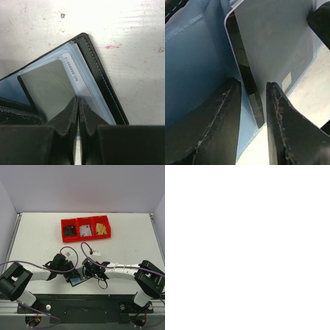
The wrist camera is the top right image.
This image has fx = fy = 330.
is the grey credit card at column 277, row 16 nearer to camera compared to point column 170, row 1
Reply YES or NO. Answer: NO
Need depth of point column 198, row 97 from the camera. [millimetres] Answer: About 131 millimetres.
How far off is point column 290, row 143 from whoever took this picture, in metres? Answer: About 0.080 metres from the camera.
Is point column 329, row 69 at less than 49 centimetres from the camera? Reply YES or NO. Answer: YES
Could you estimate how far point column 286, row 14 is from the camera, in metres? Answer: Roughly 0.147 metres.
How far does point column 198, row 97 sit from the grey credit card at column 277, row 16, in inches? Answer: My estimate is 1.9 inches.
